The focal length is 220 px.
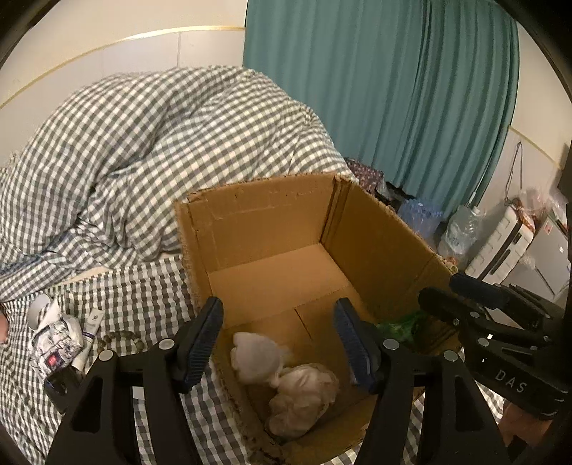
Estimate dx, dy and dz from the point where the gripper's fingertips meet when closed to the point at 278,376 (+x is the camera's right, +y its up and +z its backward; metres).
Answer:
(0.002, -0.102, -0.069)

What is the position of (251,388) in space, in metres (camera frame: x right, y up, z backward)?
(-0.030, -0.169, -0.219)

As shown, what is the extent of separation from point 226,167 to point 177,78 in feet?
0.64

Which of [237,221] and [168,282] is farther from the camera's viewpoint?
[168,282]

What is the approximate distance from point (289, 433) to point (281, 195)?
28.1 cm

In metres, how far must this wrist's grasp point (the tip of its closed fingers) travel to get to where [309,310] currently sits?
0.18

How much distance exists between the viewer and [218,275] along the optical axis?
1.083ft

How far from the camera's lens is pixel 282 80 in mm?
1023

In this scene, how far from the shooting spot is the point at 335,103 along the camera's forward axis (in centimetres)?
127.9

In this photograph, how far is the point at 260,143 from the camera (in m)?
0.34

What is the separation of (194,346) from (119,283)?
33.3 centimetres

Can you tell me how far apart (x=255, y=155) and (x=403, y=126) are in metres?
1.95

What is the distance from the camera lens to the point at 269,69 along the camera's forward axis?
0.95 metres

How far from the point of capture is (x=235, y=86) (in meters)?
0.34

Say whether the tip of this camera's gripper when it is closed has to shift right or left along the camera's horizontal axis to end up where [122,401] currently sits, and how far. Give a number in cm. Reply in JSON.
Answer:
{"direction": "left", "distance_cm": 5.2}

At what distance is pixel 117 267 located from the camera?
1.071 feet

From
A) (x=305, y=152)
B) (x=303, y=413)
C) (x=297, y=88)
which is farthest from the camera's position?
(x=297, y=88)

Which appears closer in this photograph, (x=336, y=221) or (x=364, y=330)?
(x=364, y=330)

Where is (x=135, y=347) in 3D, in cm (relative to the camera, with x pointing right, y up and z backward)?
(-19.8, -14.3, -23.6)

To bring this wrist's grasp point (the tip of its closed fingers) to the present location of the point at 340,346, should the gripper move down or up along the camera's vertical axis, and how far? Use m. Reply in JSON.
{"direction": "down", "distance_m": 0.099}

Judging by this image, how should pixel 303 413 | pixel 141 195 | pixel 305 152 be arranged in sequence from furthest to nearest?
pixel 305 152 > pixel 141 195 > pixel 303 413

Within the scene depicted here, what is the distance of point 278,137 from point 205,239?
22.8cm

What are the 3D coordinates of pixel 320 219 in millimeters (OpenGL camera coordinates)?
(70, 41, -351)

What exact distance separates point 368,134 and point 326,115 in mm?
483

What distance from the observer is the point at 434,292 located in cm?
11.9

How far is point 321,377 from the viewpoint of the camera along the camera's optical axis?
7.71 inches

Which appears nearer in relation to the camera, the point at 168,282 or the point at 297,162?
the point at 168,282
